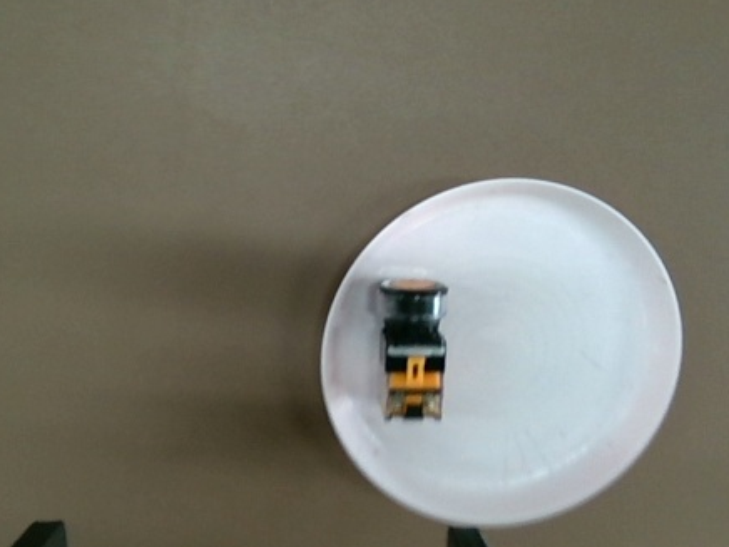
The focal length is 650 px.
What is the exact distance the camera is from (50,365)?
1.083 feet

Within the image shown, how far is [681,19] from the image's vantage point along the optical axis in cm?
33.4

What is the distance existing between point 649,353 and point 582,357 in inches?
1.30

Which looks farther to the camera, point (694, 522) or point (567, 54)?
point (694, 522)

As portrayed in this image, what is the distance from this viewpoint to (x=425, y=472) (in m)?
0.35

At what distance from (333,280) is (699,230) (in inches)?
7.59

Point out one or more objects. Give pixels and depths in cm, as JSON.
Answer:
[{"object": "plate", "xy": [569, 403], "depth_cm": 35.8}, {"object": "orange switch", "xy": [408, 345], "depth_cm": 31.0}]

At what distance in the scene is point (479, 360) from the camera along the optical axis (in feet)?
1.15

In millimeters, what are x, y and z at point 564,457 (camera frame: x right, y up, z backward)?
(109, -102, -362)

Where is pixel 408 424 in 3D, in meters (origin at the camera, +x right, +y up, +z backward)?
(0.023, -0.081, -0.348)

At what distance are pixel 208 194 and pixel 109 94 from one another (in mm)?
68

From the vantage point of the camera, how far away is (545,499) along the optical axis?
0.36m

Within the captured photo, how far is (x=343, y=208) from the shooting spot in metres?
0.33

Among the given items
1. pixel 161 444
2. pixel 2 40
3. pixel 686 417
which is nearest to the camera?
pixel 2 40

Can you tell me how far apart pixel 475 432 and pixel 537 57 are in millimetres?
195

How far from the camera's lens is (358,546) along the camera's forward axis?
367 mm

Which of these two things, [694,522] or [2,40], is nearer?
[2,40]

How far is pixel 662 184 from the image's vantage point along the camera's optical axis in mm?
348
